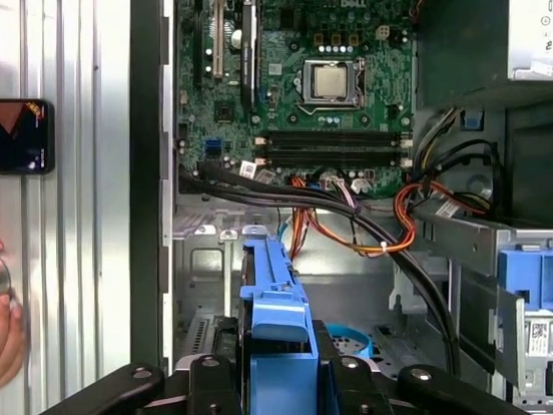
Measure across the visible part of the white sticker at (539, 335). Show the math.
Physical size: about 2.4 cm
Edge pixels: (538, 354), (540, 320)
Size in pixels = sqrt((540 - 538)^2 + (354 - 320)^2) = 34 px
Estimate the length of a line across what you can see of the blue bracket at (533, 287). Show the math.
Physical size: about 4.0 cm
Edge pixels: (533, 252), (533, 310)
Size in pixels = 310 - 252 = 58 px
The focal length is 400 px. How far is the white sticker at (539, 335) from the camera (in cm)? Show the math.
Distance = focal length * physical size / size in pixels = 400 * 2.4 / 34 = 28.2 cm
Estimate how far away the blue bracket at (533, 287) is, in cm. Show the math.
Distance = focal length * physical size / size in pixels = 400 * 4.0 / 58 = 27.6 cm
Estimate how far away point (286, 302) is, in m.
0.133
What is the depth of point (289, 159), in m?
0.407
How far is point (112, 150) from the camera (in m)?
0.429
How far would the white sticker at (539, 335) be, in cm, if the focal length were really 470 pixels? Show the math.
Distance = focal length * physical size / size in pixels = 470 * 2.4 / 34 = 33.2 cm
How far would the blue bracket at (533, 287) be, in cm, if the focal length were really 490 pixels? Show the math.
Distance = focal length * physical size / size in pixels = 490 * 4.0 / 58 = 33.8 cm
